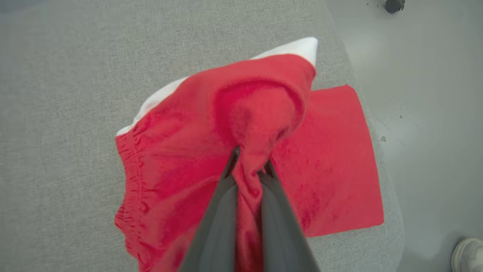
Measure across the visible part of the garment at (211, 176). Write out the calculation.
True span ≈ 26.6 cm
Edge pixels: (120, 207), (366, 126)
Apparent span = √((366 − 120)² + (207 − 126)²) = 259 px
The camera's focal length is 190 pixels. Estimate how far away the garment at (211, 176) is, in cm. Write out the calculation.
Depth = focal length × true span ÷ apparent span = 190 × 26.6 ÷ 259 = 19.5 cm
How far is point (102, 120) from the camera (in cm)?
19.1
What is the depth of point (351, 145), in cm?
19.3
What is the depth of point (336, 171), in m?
0.185
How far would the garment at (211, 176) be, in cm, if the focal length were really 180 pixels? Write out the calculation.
Depth = focal length × true span ÷ apparent span = 180 × 26.6 ÷ 259 = 18.5 cm
